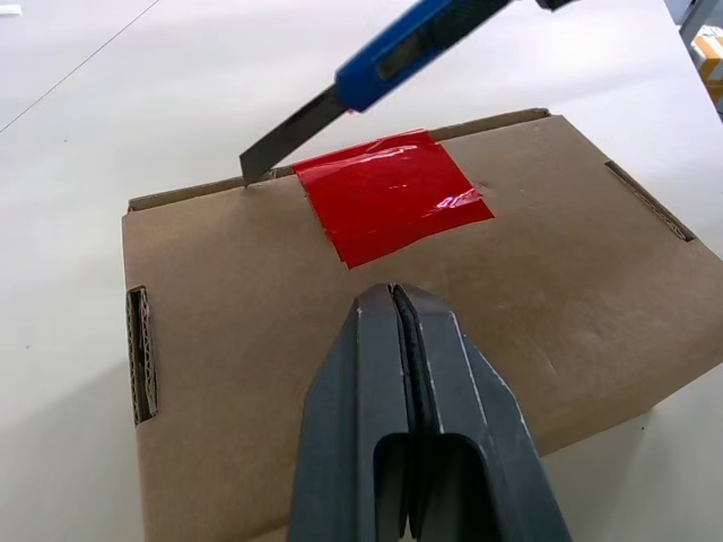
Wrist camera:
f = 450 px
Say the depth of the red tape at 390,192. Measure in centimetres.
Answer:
approximately 13.6cm
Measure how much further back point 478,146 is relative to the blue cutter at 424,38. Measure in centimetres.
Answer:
approximately 4.6cm
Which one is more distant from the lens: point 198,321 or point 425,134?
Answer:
point 425,134
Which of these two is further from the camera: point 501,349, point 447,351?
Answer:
point 501,349
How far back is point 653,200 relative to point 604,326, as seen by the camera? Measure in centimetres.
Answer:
approximately 2.7cm
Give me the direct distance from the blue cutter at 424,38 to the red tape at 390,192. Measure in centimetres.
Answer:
approximately 4.5cm
